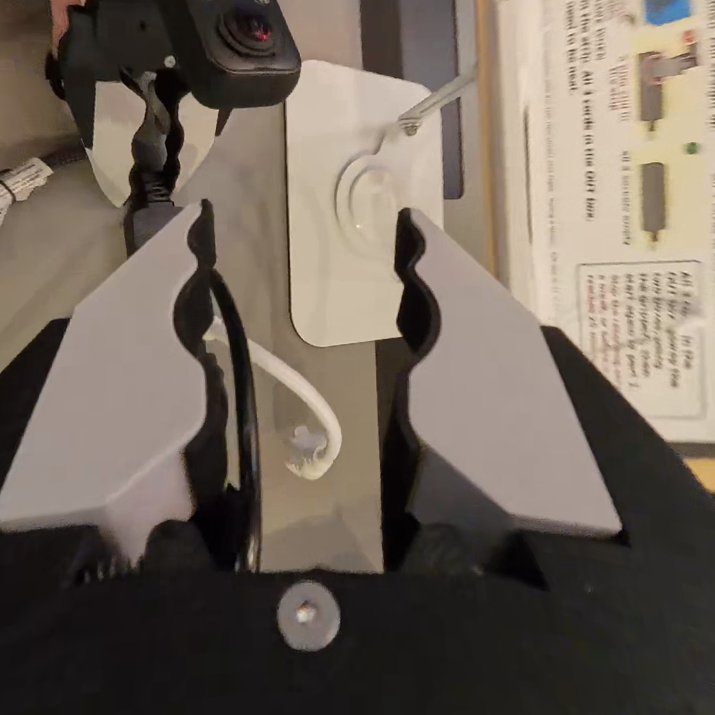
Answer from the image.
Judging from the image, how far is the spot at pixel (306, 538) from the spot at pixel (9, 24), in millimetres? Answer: ~407 mm
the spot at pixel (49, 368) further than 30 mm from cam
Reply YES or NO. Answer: YES
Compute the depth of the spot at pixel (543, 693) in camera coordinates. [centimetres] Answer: About 5.3 cm.
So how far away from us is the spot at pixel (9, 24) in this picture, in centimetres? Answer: The depth is 24.6 cm.
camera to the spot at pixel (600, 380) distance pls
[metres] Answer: It's about 0.088 m away.
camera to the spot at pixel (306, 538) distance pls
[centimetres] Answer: Roughly 43.4 cm from the viewpoint.
